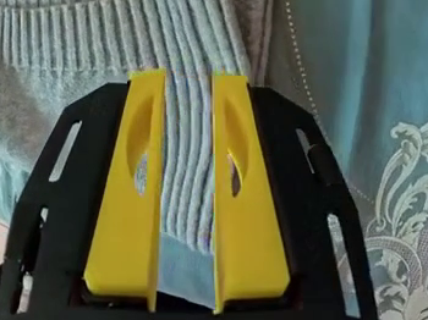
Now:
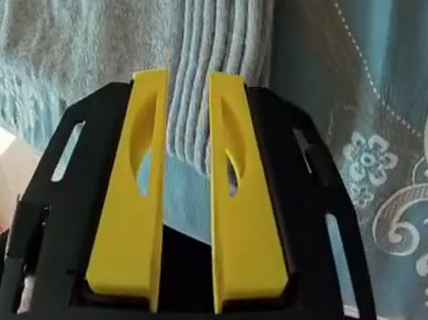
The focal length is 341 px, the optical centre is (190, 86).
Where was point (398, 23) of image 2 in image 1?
[360, 121]
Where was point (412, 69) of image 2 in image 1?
[369, 154]
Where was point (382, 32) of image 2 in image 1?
[347, 127]
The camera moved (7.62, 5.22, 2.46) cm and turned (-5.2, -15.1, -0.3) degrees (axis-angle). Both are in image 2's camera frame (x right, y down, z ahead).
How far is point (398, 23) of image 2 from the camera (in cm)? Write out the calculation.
Same point in image 1: (360, 121)
Lens distortion: too large to triangulate
Depth ~ 21.1 cm
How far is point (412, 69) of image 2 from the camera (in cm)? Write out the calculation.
Same point in image 1: (369, 154)
Lens distortion: too large to triangulate
Depth ~ 21.4 cm
